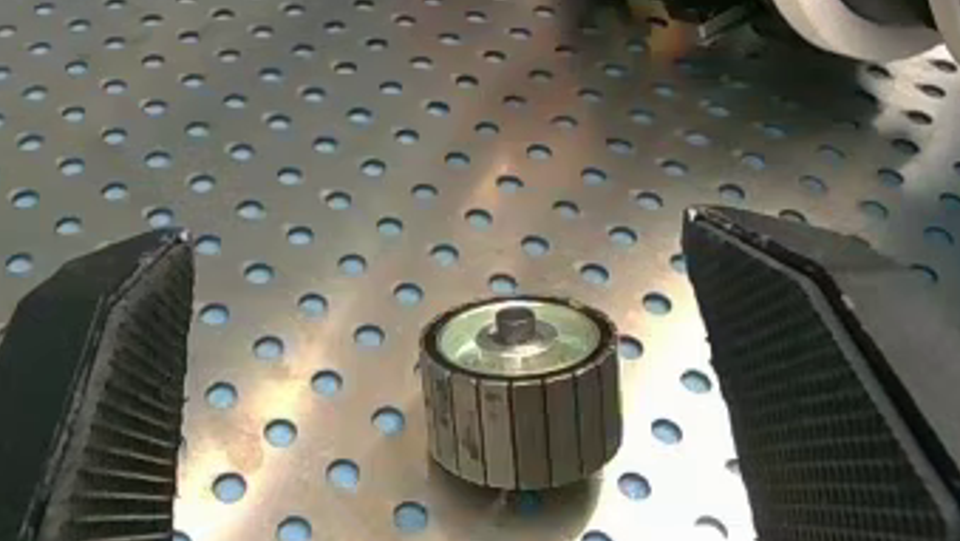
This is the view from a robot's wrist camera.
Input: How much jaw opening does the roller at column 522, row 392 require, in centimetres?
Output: 3.5cm
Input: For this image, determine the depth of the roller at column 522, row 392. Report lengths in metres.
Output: 0.193m
